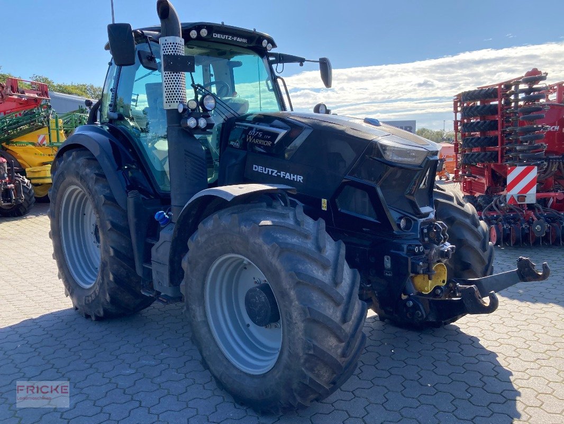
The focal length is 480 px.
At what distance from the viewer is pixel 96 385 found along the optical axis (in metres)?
3.52

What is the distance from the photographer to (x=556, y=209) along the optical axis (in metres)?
7.95

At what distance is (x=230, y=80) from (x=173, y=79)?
0.93 m

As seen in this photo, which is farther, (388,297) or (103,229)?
(103,229)

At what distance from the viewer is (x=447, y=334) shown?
13.9ft

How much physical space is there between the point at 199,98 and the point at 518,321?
11.4 ft

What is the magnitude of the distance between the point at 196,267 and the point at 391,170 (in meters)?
1.48

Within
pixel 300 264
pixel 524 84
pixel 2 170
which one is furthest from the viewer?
pixel 2 170

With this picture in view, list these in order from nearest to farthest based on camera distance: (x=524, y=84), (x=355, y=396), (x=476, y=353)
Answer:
(x=355, y=396) → (x=476, y=353) → (x=524, y=84)

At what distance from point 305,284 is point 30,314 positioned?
369 cm

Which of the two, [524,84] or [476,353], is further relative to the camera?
[524,84]

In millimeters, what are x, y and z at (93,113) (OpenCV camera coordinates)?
(-2106, -1105, 5430)

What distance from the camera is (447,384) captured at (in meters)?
3.37

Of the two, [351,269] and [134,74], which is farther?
[134,74]

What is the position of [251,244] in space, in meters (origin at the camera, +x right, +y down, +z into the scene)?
(-0.18, 0.19, 2.85)

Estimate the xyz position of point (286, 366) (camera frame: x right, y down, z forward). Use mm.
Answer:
(25, 874, 2748)

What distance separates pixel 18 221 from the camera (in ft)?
36.9

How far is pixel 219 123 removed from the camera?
13.3 ft

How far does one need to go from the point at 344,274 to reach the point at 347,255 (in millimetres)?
841

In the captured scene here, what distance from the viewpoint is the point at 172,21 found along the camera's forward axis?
3379 millimetres

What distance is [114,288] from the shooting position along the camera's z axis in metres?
4.25

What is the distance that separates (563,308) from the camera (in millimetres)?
4762

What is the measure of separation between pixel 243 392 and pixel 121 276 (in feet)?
5.73
